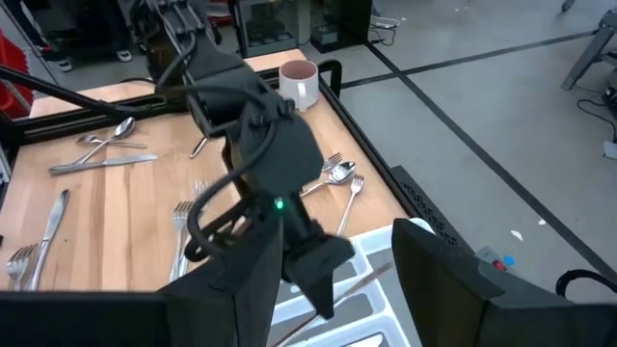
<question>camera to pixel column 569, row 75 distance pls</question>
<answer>2.35 meters</answer>
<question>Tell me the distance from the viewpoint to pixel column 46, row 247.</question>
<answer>0.54 meters</answer>
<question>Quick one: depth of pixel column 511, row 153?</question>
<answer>1.92 meters</answer>
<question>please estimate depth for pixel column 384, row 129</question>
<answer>2.07 meters</answer>
